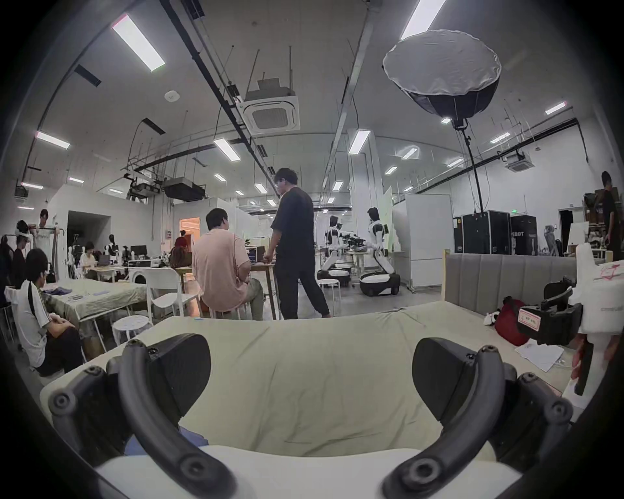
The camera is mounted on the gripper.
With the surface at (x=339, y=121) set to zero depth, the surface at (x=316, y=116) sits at 0.75 m.
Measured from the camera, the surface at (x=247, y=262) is 1.51 m away.
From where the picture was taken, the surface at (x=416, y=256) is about 3.00 m away.
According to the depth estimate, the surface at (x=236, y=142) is 3.82 m from the camera.
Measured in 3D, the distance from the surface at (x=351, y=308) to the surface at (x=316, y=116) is 5.55 m.
